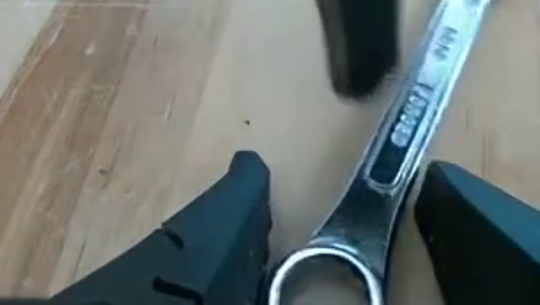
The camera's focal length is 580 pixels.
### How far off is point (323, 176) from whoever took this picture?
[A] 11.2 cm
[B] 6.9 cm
A

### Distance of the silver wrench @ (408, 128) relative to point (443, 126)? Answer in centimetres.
1.0 cm

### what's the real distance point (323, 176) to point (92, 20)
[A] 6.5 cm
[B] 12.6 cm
A

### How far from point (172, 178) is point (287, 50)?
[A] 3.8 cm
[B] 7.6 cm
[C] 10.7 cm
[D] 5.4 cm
A

